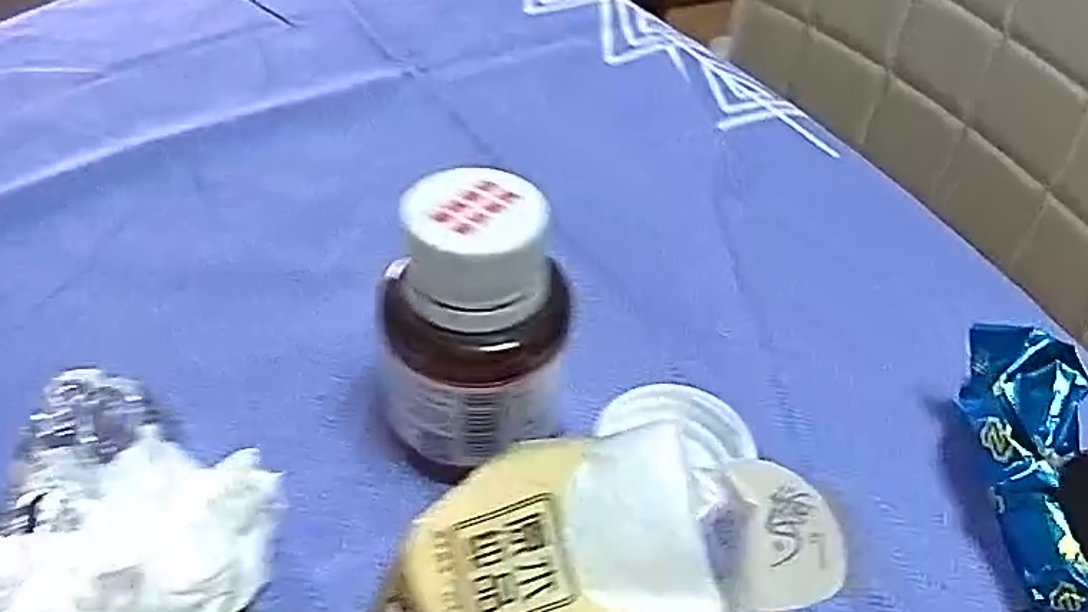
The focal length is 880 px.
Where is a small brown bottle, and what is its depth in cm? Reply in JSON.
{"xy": [471, 298], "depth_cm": 18.4}
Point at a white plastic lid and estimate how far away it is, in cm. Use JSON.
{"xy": [471, 220], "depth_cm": 18.1}
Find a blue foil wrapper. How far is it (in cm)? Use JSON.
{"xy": [1021, 395], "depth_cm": 19.5}
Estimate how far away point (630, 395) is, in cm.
22.6
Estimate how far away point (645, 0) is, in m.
1.710
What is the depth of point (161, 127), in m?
0.336
